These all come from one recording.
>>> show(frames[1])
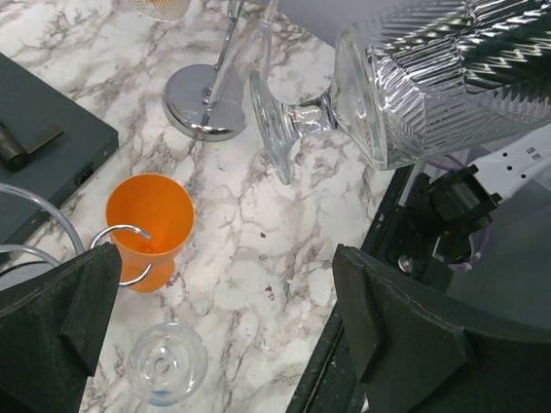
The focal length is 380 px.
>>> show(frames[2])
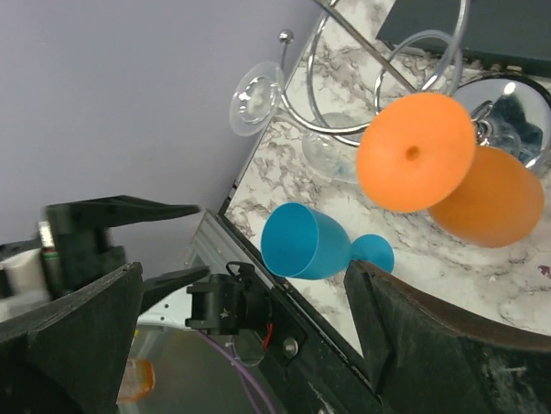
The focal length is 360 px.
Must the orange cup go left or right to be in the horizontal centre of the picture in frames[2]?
left

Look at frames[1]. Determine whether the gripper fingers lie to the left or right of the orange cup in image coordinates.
right

